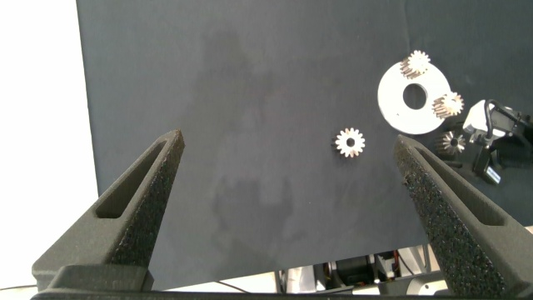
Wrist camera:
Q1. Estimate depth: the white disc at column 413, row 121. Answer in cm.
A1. 49.9

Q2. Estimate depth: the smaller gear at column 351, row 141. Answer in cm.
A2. 46.7

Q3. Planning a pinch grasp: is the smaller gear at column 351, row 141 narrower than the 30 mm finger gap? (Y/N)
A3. N

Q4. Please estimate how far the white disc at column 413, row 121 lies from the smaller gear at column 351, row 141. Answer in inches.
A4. 5.4

